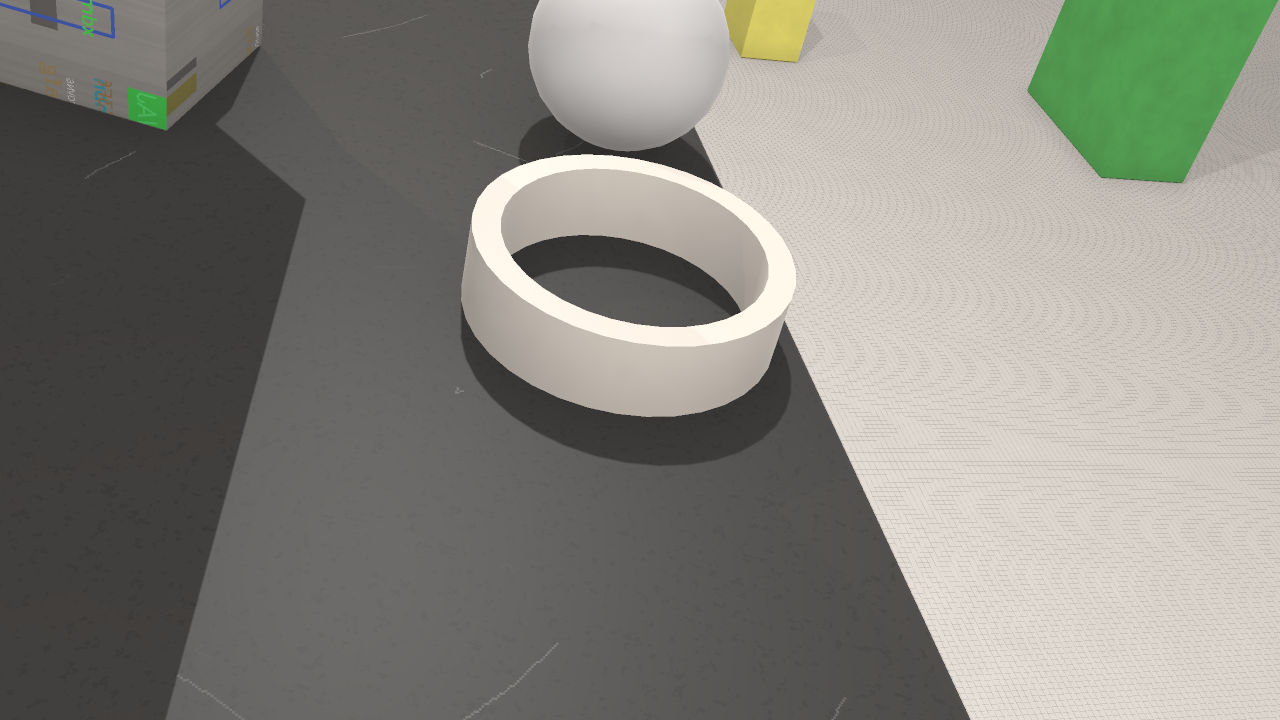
Query: So how far away from us is the spot at (x=745, y=220) in this picture?
Result: about 15.7 inches
Query: how much further back is the spot at (x=1076, y=42) compared to the spot at (x=260, y=507)
Result: about 93.5 inches
Query: Along the optical axis, what's the offset from the spot at (x=671, y=247) to the spot at (x=512, y=63)?
Result: about 3.1 inches
